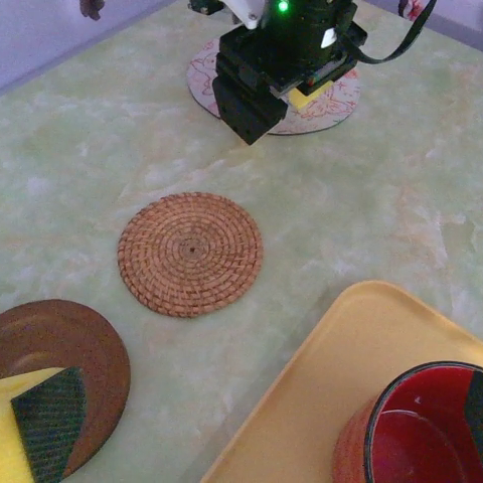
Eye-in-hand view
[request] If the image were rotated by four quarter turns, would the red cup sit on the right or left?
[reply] Right
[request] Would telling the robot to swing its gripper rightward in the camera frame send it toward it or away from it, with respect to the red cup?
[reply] Toward it
